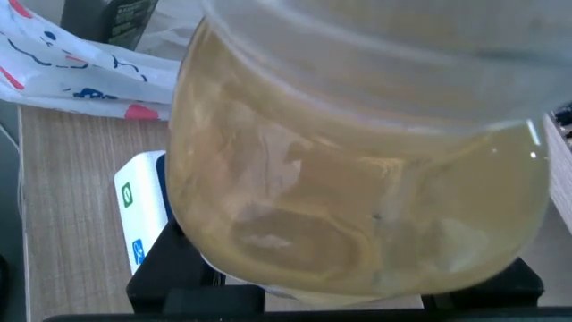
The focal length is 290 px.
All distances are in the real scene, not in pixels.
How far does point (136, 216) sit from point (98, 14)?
5.97 inches

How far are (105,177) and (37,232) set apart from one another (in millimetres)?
62

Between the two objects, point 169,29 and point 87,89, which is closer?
point 87,89

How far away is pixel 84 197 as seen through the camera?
0.236 meters

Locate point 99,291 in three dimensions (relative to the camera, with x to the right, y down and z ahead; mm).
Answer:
(-137, 97, 215)

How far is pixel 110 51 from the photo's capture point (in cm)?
19.4

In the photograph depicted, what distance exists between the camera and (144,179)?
22.7 centimetres

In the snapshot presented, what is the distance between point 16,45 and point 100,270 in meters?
0.165

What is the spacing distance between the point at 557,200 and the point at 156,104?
0.379 meters

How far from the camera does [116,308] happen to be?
21.7cm

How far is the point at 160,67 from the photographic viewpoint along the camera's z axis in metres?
0.219

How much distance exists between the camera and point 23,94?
0.211 meters

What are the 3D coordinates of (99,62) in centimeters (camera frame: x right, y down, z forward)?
(-12.2, -6.5, 19.2)

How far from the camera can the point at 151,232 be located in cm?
21.8

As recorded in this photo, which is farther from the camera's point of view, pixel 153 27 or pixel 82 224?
pixel 153 27

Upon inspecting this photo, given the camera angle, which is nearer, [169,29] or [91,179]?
[91,179]

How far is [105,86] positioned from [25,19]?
0.072 meters

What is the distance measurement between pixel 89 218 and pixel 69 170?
1.73 inches

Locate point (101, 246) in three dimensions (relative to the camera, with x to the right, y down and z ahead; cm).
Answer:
(-14.4, 6.8, 22.9)

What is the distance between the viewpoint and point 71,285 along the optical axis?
0.676 feet

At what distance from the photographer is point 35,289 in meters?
0.193
